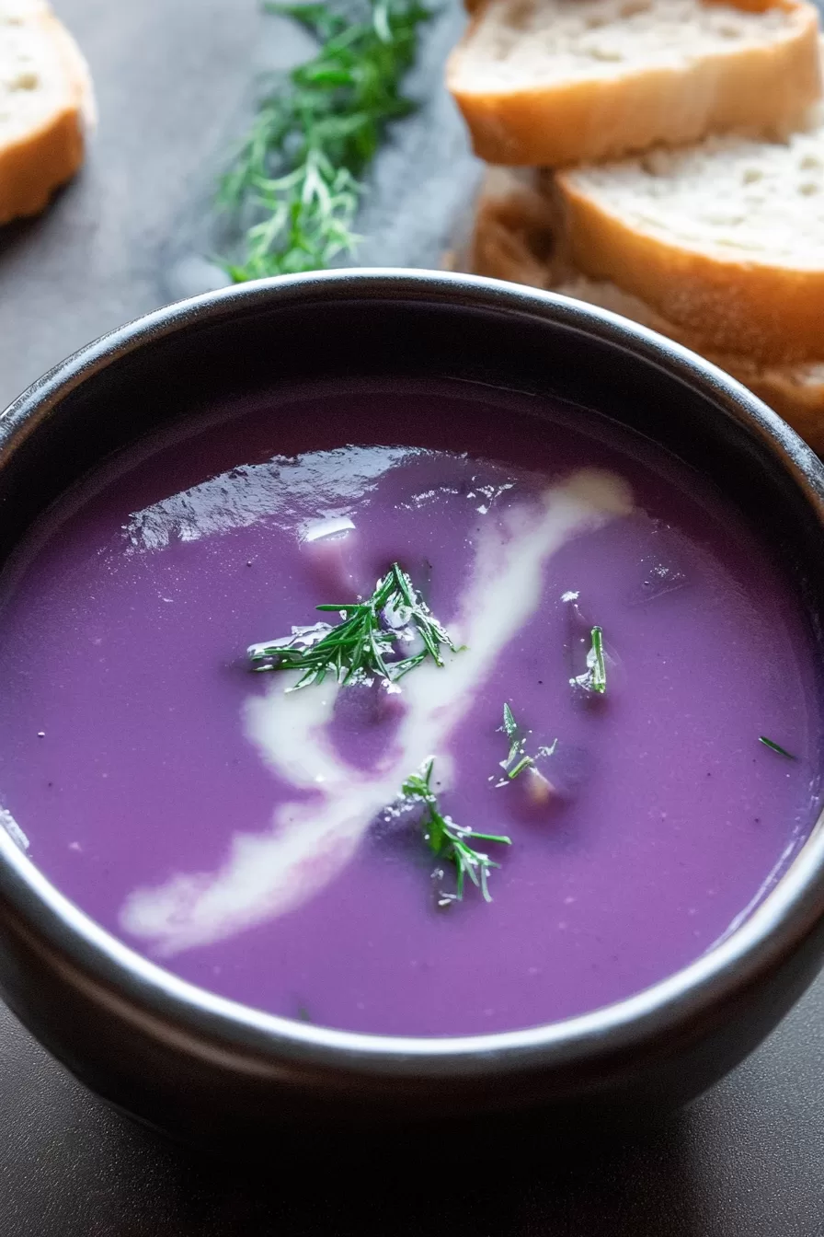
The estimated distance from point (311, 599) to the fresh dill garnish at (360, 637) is 16 millimeters.
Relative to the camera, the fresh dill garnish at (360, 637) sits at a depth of 353 millimeters.
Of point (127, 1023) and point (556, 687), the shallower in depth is point (127, 1023).
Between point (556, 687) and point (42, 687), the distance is 81 millimeters.
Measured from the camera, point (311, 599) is 365 millimeters away.
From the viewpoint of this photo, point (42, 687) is 353 millimeters away.
